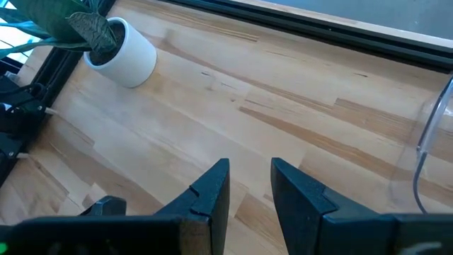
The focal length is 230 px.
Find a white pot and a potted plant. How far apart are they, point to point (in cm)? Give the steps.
White pot: pixel (129, 68), depth ≈ 38.9 cm
Potted plant: pixel (65, 21), depth ≈ 27.4 cm
Gap in the image plane ≈ 3.8 cm
Depth gap = 38.9 − 27.4 = 11.5 cm
Straight-line distance = √(gap in the image plane² + depth gap²) = √(3.8² + 11.5²) = 12.1 cm
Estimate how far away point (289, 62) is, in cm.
33.9
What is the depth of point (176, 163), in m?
0.360
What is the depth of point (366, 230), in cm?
4.3
